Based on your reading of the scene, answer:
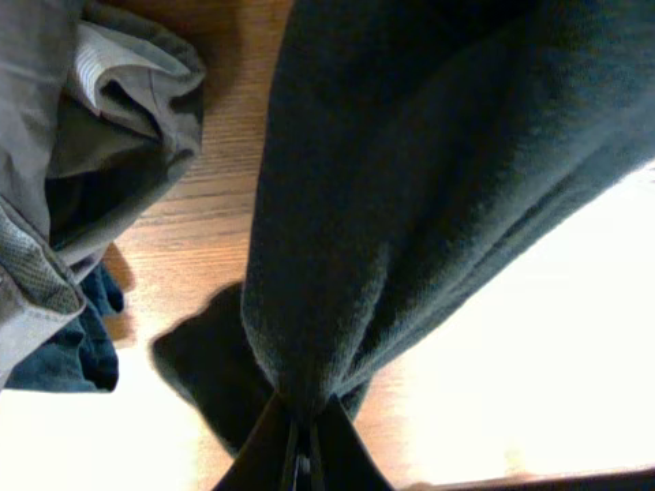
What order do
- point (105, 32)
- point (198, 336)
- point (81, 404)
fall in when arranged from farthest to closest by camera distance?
point (81, 404), point (198, 336), point (105, 32)

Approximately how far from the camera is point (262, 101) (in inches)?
6.61

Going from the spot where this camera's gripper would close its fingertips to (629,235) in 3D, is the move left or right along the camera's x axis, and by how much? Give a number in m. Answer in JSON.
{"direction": "right", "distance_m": 0.161}

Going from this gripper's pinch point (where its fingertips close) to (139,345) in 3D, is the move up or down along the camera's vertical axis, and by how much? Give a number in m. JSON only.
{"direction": "down", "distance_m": 0.022}

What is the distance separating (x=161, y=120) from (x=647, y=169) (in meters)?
0.213

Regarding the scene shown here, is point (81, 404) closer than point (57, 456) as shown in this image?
Yes

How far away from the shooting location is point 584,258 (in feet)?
0.790

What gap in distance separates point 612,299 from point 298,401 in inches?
9.86

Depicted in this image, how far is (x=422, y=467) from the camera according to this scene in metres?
0.376

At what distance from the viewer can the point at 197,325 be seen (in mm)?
238

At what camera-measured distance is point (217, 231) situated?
20.2 cm

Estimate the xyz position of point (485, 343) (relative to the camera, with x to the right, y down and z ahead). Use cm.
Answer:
(9.7, 6.0, 27.7)

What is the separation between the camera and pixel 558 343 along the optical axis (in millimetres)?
286

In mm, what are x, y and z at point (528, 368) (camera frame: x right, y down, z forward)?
(134, 82, 300)

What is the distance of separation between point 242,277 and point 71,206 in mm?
86

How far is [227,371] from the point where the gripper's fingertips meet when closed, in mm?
178

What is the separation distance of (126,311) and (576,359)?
283 mm

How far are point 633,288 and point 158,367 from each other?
27.9 centimetres

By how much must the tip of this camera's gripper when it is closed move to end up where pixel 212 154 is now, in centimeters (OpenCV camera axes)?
(-4.2, -7.1, 8.4)

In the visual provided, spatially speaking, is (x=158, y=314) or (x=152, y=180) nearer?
(x=152, y=180)

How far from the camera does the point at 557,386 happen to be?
318 mm

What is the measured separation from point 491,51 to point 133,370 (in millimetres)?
244

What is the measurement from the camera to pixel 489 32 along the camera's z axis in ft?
0.514

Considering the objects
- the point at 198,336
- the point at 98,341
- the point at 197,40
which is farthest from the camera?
the point at 198,336

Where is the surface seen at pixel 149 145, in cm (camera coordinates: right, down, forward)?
(-6.4, -3.6, 15.6)

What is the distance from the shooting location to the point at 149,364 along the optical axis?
255 millimetres
